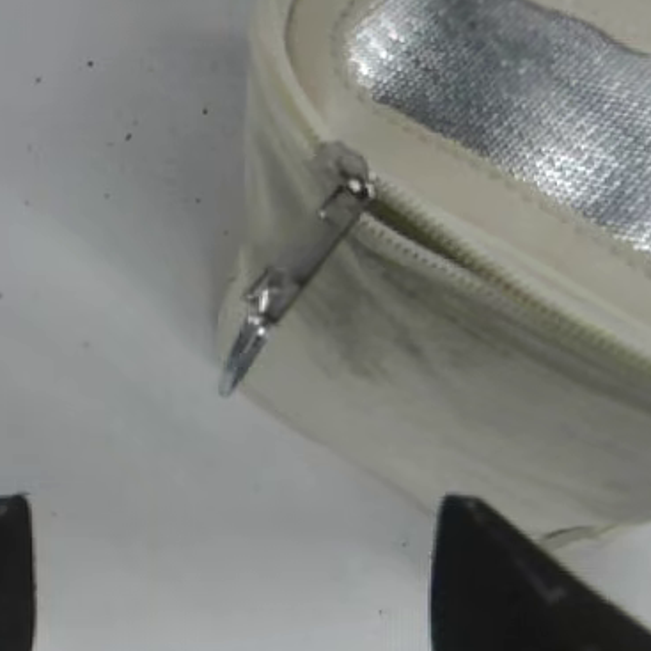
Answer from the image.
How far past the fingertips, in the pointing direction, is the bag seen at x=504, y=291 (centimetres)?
About 4.5 centimetres.
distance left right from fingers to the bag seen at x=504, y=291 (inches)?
For the bag seen at x=504, y=291: 1.9 inches to the right.
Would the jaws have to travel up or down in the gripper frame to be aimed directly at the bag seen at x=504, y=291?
In the end effector's frame, the vertical direction toward the bag seen at x=504, y=291 is up.
